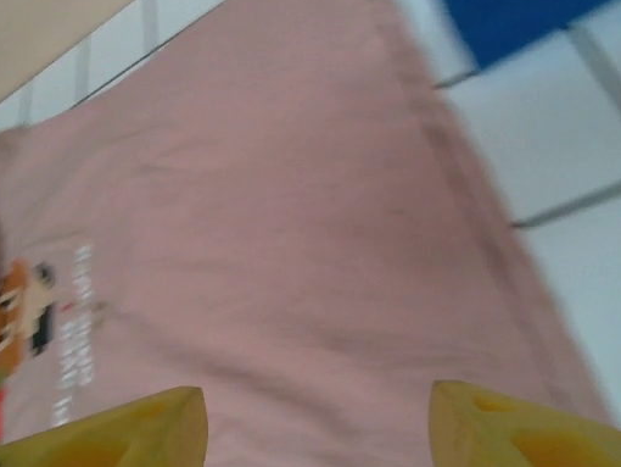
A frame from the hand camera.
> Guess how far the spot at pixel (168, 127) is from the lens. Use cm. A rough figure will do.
about 40 centimetres
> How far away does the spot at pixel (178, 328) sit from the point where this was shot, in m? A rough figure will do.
about 0.32 metres
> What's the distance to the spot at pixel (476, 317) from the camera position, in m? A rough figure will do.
about 0.23 metres
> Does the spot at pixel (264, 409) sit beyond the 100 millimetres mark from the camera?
yes
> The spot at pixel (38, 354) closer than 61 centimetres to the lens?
yes
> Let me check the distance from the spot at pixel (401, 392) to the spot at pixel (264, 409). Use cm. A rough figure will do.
about 8 centimetres
